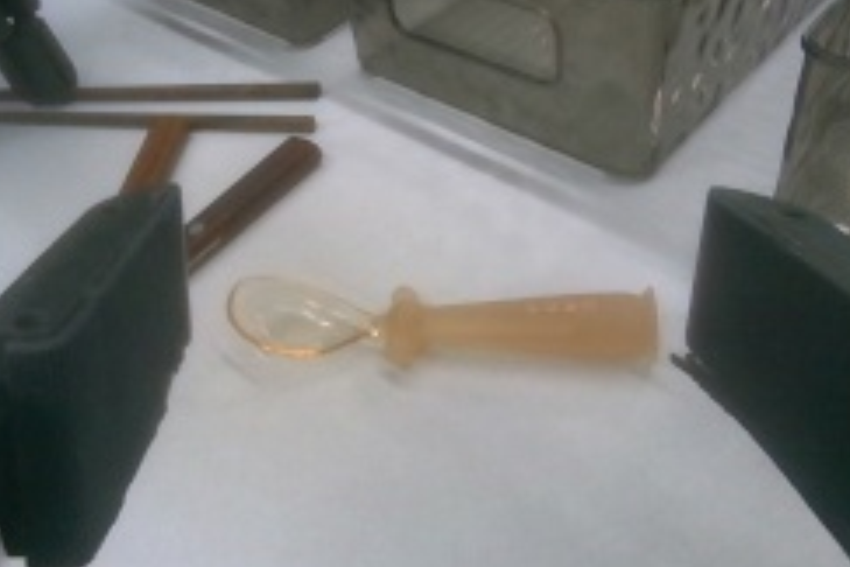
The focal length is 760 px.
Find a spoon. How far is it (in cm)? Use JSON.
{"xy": [302, 323], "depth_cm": 25.3}
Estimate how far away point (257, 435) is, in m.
0.22
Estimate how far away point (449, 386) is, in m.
0.23
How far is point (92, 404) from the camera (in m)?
0.07
